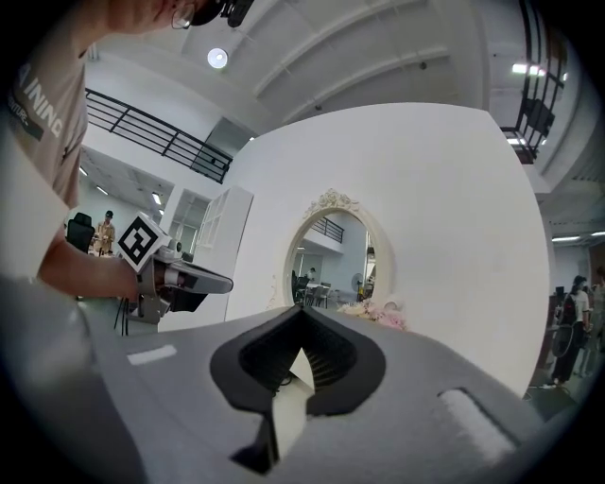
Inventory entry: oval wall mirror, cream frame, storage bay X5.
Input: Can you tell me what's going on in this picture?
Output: A wide-angle gripper camera looks across a bright white room with an oval ornate mirror, while a person on the left holds a device with a square code on it and other people stand in the background.
Input: Checking: how far is the spot at (384, 312) from my camera right now? In m, please.
Output: Its depth is about 0.313m.
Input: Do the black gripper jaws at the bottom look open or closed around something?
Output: Closed on a pale, thin piece
Input: Calculate the distance from the spot at (384, 312) to pixel (399, 325). In m, please.
Output: Straight line: 0.050m.
Input: pixel (399, 325) vs pixel (370, 215), which is further away
Output: I'd go with pixel (370, 215).
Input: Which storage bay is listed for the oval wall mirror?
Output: The oval wall mirror is listed under storage bay X5.
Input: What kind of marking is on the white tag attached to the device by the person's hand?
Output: A black and white square code
